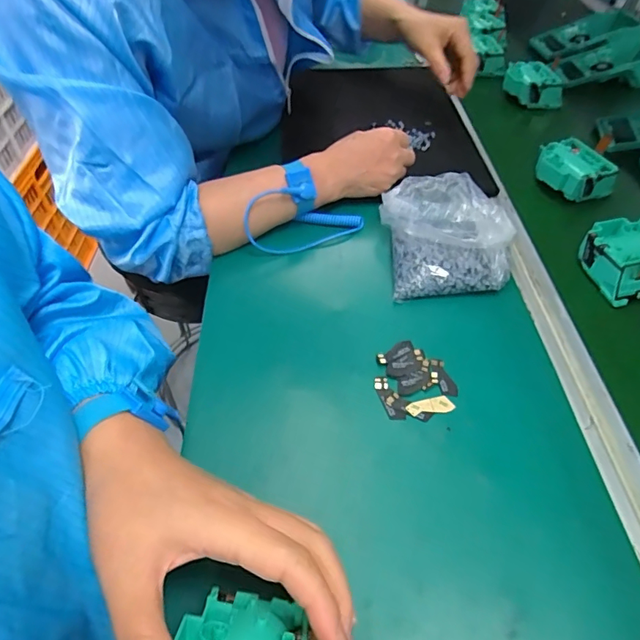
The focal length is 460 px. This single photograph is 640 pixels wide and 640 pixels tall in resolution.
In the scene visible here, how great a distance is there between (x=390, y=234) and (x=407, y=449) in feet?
0.739

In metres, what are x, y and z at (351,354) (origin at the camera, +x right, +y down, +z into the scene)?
(0.037, 0.040, 0.531)

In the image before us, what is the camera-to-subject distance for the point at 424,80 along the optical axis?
745 mm

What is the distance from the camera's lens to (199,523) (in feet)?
0.717

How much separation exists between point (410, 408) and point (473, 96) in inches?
24.18

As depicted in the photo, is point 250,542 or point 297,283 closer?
point 250,542

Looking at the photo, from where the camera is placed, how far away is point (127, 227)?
0.404 meters

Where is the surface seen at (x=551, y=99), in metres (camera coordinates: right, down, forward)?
(0.357, -0.340, 0.707)

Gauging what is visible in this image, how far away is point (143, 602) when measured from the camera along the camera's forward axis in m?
0.201

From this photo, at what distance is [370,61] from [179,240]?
0.587 m

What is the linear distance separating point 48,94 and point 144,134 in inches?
2.88

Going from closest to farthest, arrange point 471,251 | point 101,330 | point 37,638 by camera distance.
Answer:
point 37,638, point 101,330, point 471,251

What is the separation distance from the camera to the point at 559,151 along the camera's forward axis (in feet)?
1.847

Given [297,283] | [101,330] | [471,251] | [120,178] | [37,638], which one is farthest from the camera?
[297,283]

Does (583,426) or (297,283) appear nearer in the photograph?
(583,426)

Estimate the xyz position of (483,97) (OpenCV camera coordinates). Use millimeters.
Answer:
(267, -364, 751)

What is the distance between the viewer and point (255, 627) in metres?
0.231

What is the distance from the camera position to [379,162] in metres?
0.497

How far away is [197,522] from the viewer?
0.718ft

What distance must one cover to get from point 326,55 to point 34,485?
0.560m

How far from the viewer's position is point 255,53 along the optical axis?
50.3 centimetres

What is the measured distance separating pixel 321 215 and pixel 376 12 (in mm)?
352

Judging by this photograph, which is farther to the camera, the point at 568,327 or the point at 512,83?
the point at 512,83
